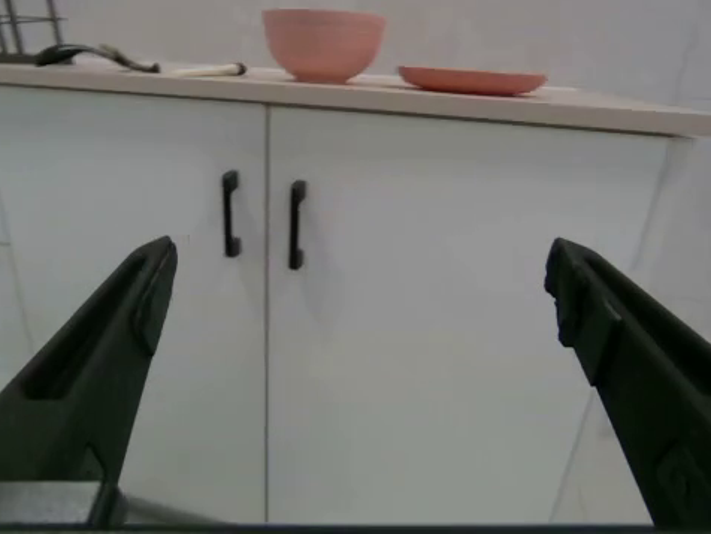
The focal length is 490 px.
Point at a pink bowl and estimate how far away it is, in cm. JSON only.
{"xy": [321, 41], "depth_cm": 52.7}
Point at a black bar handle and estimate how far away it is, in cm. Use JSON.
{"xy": [297, 189], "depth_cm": 51.7}
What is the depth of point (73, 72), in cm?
55.5
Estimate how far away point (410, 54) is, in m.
1.014
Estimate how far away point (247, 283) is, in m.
0.606
